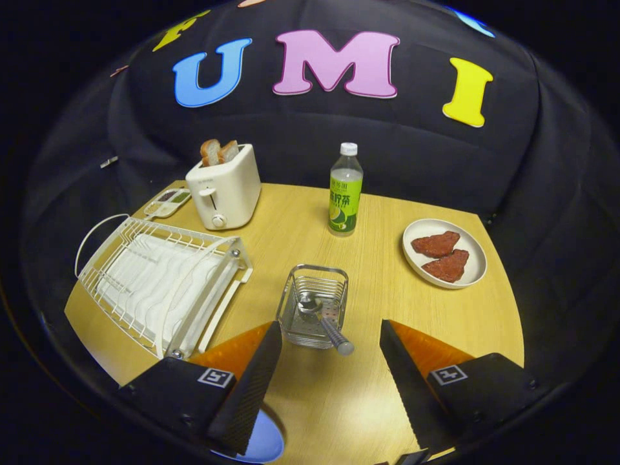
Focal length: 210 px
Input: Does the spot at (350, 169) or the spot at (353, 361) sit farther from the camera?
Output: the spot at (350, 169)
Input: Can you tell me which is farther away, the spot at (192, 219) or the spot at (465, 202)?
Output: the spot at (465, 202)
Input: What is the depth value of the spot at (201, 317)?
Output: approximately 10.8 inches
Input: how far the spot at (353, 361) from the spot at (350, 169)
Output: approximately 13.7 inches
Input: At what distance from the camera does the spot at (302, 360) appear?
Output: approximately 9.6 inches
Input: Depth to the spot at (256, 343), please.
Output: approximately 4.2 inches
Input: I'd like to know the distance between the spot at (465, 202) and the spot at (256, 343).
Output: approximately 33.2 inches
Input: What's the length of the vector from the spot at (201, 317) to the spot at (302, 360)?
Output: approximately 6.7 inches
